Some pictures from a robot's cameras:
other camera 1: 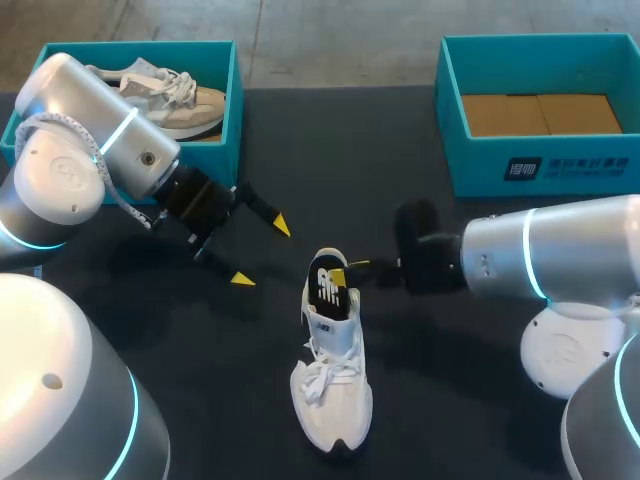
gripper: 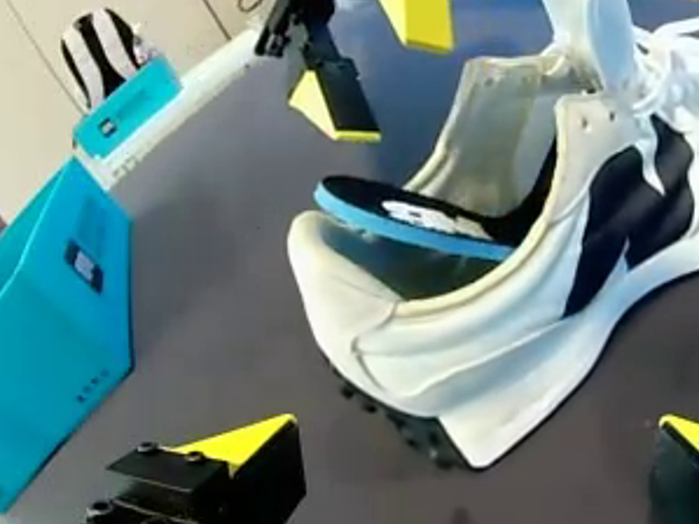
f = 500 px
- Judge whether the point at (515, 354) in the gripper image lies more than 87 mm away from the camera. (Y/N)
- Y
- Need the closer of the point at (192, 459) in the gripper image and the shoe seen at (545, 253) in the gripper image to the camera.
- Going with the point at (192, 459) in the gripper image.
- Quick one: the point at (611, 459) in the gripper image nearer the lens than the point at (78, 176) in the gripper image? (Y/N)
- Y
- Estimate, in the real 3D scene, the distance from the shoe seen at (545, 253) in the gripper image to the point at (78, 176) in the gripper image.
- The distance is about 646 mm.
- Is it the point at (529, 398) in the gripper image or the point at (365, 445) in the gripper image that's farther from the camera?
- I'd go with the point at (365, 445) in the gripper image.
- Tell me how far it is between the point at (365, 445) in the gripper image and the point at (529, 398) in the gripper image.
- Around 94 mm, point to point.
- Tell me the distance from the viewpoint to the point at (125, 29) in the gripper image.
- About 1490 mm.
